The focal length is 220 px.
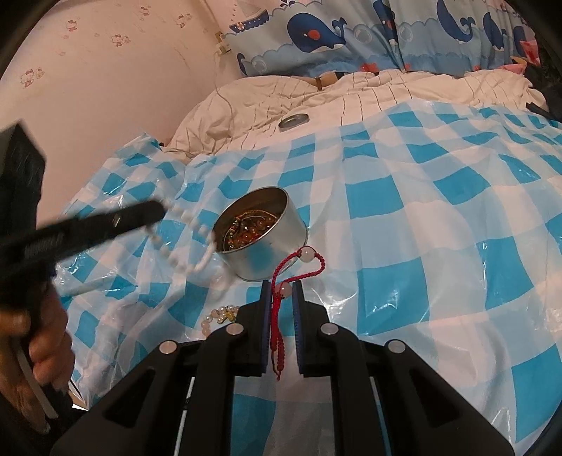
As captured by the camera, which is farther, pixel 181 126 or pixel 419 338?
pixel 181 126

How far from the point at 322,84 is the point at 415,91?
0.45m

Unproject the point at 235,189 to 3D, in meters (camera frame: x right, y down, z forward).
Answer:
(-0.080, -0.080, 0.366)

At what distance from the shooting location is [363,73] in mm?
661

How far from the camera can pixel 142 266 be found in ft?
1.01

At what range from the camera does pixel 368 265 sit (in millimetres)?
162

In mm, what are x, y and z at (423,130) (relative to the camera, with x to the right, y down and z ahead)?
(247, -184, 285)

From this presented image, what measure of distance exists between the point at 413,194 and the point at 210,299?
237mm

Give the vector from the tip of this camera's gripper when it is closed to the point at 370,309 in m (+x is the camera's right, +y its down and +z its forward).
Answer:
(0.063, 0.016, 0.011)

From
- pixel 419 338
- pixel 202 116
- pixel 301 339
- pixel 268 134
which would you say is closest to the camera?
pixel 301 339

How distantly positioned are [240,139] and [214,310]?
0.62 metres

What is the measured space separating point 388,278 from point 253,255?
116 mm

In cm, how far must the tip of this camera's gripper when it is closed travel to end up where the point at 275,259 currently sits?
7.5

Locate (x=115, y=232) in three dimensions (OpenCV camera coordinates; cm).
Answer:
(-10.8, -0.2, 10.9)

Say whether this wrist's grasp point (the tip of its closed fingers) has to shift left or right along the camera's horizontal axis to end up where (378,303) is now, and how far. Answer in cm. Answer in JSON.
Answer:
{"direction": "right", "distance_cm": 6.8}

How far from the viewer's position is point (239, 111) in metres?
0.77

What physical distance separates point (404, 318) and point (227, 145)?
72.1 centimetres

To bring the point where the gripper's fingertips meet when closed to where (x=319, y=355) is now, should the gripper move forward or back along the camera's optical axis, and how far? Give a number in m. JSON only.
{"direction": "back", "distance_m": 0.061}

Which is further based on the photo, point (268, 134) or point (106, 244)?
point (268, 134)

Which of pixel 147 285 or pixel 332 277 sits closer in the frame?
pixel 332 277

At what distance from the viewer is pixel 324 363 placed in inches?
2.57

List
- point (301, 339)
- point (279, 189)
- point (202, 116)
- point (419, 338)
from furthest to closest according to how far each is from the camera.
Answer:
point (202, 116) → point (279, 189) → point (419, 338) → point (301, 339)

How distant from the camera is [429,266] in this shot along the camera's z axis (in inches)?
5.14

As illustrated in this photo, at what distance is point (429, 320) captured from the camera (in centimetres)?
10.7

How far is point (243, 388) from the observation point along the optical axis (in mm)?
131

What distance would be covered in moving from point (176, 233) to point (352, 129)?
15.47 inches

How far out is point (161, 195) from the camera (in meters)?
0.43
